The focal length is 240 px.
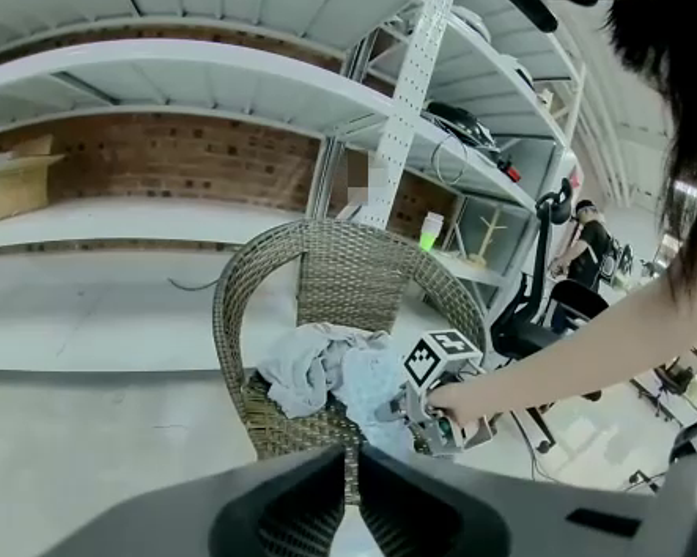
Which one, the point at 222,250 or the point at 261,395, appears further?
the point at 222,250

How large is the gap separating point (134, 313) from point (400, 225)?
1.524 metres

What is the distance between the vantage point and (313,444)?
29.8cm

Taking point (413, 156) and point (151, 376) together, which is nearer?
point (151, 376)

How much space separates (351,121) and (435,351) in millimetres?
837

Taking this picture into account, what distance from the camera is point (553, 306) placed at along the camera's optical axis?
131.3cm

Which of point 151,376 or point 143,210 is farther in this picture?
point 151,376

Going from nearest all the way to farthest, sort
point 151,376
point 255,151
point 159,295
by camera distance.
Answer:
1. point 151,376
2. point 159,295
3. point 255,151

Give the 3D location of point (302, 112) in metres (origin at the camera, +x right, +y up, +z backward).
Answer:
(-0.163, 0.624, -0.825)

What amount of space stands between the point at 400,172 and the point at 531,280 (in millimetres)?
1020

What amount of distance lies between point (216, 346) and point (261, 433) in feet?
0.481

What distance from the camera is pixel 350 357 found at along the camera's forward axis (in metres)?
0.448

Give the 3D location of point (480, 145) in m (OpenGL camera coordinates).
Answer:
(0.493, 0.526, -0.822)

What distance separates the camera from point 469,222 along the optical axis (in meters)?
1.574

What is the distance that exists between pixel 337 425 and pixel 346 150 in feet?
4.216

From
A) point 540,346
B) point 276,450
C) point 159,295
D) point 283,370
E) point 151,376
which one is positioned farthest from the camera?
point 159,295

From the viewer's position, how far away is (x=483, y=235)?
147.7cm

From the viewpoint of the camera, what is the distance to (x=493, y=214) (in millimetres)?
1431

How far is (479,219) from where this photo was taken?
1.514 metres

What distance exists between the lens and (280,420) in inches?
12.80

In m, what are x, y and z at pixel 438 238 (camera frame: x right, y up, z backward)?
(0.649, 0.307, -1.708)

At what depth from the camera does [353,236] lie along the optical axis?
0.596 metres

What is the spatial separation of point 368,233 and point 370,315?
0.688ft
